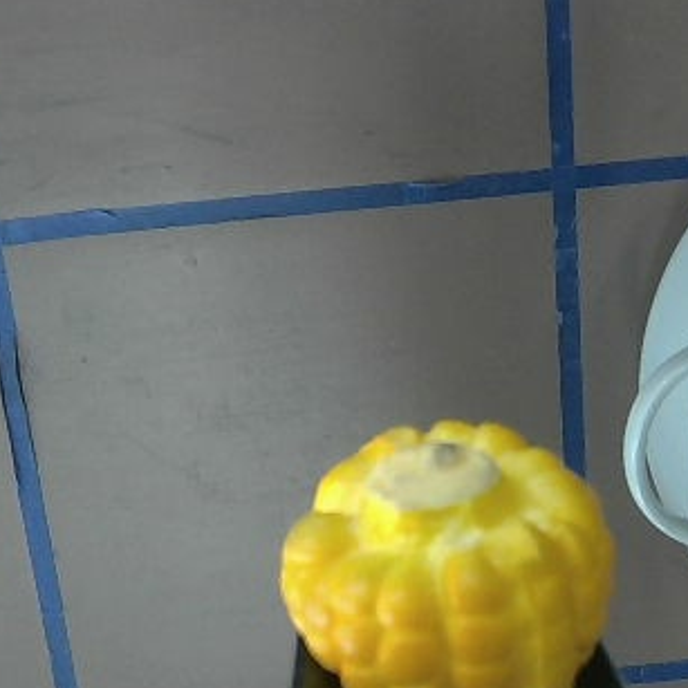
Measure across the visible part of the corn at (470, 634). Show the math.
Physical size ≈ 3.9 cm
Edge pixels: (299, 634), (599, 634)
Size in the image = 599 − 299 = 300 px
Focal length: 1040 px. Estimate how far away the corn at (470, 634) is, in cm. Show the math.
Distance from the camera = focal length × physical size ÷ size in the image = 1040 × 3.9 ÷ 300 = 13.5 cm
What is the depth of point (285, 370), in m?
0.448
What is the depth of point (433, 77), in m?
0.421
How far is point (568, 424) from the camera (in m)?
0.459
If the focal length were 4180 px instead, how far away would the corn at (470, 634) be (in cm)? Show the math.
Distance from the camera = focal length × physical size ÷ size in the image = 4180 × 3.9 ÷ 300 = 54.3 cm
